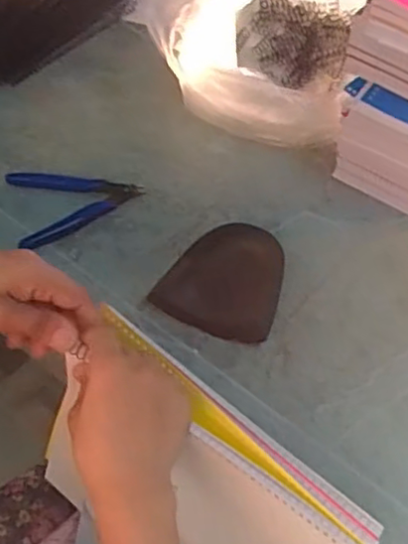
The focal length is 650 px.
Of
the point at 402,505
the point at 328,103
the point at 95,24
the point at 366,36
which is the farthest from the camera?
the point at 95,24

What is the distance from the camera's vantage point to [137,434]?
1.228 feet

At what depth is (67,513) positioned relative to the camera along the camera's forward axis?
60.1cm

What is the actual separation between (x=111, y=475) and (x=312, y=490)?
5.23 inches

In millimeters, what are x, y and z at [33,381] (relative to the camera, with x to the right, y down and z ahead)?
(-329, 212, 1250)

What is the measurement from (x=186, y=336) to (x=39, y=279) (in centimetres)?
14.5

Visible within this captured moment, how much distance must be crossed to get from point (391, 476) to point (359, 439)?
3.6 cm

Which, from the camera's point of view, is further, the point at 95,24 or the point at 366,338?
the point at 95,24

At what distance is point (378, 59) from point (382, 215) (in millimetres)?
151

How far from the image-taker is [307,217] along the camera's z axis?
0.624 meters

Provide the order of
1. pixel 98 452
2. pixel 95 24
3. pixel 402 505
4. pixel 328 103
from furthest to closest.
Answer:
pixel 95 24 → pixel 328 103 → pixel 402 505 → pixel 98 452

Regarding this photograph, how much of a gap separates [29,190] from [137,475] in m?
0.376

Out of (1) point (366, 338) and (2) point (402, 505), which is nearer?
(2) point (402, 505)

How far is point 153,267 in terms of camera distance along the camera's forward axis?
603 millimetres

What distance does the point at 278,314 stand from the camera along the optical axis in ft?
1.803

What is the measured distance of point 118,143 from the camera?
0.694 m

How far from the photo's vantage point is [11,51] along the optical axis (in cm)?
80.8

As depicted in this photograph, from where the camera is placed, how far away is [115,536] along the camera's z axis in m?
0.358

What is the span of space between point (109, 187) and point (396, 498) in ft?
1.266

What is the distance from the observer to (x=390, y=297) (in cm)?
55.6

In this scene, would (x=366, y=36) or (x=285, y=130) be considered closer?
(x=366, y=36)

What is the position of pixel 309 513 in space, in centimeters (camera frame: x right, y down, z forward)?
(6.7, 15.4, 39.9)

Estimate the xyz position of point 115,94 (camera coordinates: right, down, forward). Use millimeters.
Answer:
(-98, -196, 744)
